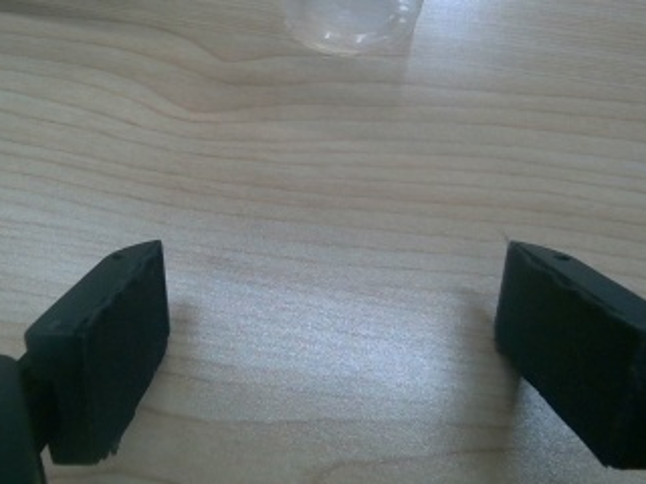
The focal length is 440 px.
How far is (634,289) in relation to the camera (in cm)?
11.4

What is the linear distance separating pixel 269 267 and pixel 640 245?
9.8 centimetres

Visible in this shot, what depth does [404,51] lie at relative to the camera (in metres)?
0.15

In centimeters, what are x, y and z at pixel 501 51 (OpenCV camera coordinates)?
(6.2, -6.6, 15.6)

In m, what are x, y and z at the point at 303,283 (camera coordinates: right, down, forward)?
(-0.005, 0.010, 0.110)

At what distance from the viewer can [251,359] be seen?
100 millimetres

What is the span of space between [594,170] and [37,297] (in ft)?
0.51

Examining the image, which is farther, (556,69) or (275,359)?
(556,69)

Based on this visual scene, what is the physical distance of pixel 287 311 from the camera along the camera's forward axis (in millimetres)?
106

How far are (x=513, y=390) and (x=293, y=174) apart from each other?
0.254 ft

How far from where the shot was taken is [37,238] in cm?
11.2

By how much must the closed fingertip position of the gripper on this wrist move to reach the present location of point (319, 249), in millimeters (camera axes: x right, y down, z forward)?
(-2, -5, 2)

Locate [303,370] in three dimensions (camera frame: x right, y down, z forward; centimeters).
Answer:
(-0.4, 2.9, 10.0)

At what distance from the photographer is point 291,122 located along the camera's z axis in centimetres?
13.5

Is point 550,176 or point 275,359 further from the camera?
point 550,176

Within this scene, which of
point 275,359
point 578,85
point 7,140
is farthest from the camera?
point 578,85

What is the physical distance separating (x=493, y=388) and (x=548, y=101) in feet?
0.31

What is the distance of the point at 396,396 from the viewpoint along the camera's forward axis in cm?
9.8

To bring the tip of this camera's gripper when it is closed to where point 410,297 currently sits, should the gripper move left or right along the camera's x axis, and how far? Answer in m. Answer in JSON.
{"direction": "right", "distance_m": 0.020}

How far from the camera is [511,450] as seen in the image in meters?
0.09

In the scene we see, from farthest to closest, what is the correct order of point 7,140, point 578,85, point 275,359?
1. point 578,85
2. point 7,140
3. point 275,359

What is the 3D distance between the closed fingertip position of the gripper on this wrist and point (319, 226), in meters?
0.01

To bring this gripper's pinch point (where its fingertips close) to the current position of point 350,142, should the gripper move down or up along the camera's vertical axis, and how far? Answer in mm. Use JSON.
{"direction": "up", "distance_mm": 36}

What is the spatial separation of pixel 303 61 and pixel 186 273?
0.09m

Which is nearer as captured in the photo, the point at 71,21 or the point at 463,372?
the point at 463,372

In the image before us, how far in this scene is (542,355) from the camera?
0.08 metres
